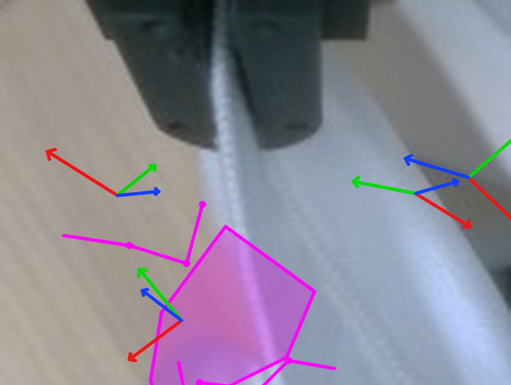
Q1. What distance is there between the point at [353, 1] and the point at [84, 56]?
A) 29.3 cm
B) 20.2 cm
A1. B)

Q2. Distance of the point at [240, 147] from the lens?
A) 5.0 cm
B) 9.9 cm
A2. B)

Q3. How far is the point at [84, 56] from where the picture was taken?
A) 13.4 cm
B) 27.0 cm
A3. B)

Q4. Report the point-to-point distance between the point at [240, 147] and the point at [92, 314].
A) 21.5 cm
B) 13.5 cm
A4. A)

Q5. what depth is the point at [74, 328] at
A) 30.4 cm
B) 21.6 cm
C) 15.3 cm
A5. A)

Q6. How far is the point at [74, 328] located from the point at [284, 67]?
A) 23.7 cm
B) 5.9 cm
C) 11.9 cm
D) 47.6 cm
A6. A)

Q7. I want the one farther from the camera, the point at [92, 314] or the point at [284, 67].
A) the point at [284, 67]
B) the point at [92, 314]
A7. B)

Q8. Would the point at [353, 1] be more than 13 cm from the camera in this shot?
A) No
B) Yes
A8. A)

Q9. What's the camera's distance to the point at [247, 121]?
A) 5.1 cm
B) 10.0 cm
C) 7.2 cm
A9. B)

